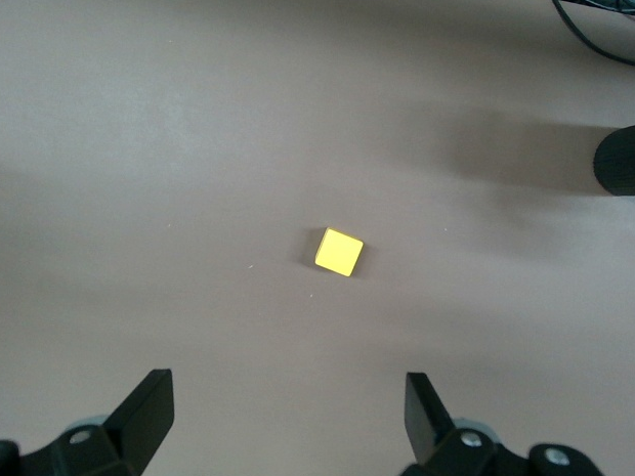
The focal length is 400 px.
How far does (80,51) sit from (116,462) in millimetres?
613

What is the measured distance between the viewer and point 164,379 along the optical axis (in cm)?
14.4

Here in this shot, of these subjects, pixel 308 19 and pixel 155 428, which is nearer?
pixel 155 428

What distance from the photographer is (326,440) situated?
0.60 metres

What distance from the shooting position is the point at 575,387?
23.34 inches

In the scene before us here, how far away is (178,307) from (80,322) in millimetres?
149

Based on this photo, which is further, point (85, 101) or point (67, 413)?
point (67, 413)

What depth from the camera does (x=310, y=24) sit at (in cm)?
54.1

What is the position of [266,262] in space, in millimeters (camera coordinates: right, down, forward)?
(-73, 36, 574)

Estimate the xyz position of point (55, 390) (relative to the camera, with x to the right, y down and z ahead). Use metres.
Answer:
(-0.395, 0.230, 0.594)

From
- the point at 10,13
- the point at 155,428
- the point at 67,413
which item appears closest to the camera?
the point at 155,428

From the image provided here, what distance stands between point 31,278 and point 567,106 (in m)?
0.81

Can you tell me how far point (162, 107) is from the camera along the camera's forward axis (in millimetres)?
552

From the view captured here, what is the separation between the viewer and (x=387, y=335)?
0.58 metres

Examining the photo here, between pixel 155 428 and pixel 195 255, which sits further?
pixel 195 255

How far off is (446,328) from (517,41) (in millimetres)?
417

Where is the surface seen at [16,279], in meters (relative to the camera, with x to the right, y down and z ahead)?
(-0.440, 0.062, 0.577)

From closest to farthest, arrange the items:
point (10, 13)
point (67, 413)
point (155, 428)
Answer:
point (155, 428), point (10, 13), point (67, 413)

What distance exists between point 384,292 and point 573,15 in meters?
0.46

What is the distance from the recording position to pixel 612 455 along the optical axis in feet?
1.98

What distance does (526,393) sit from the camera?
0.59m

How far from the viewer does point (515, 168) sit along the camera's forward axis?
0.56 meters

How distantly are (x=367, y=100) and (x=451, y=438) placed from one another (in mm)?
510
